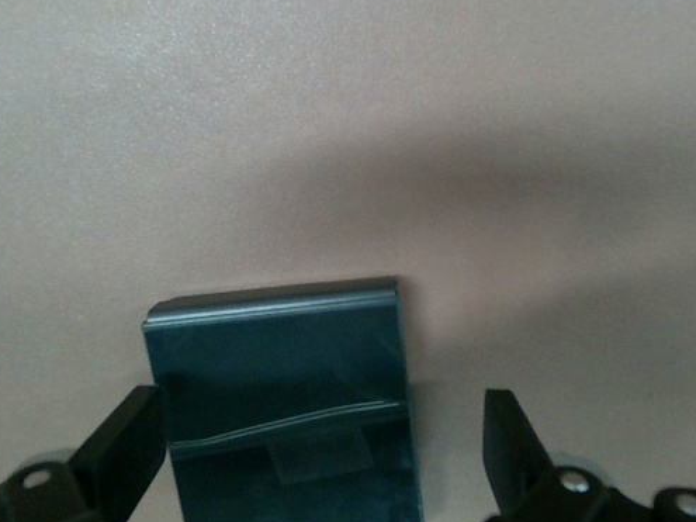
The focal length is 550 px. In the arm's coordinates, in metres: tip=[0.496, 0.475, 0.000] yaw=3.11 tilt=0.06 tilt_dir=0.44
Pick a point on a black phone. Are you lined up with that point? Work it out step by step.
Black phone: at (284, 387)
Where the gripper would land: (329, 402)
Gap right in the picture ≈ -0.011 m
Gap up in the picture ≈ 0.010 m
Picture right, in the arm's axes = (cos(yaw), sin(yaw)) = (cos(3.11), sin(3.11)) = (-1.000, 0.032)
Picture up, in the arm's axes = (-sin(yaw), cos(yaw)) = (-0.032, -1.000)
Move = gap right · picture right + gap up · picture up = -0.011 · (-1.000, 0.032) + 0.010 · (-0.032, -1.000) = (0.011, -0.010) m
New position = tip + move = (0.496, 0.475) + (0.011, -0.010) = (0.507, 0.465) m
Distance to move = √(0.011² + (-0.010)²) = 0.015 m
Lined up (within 0.02 m)? 0.015 < 0.02, so yes
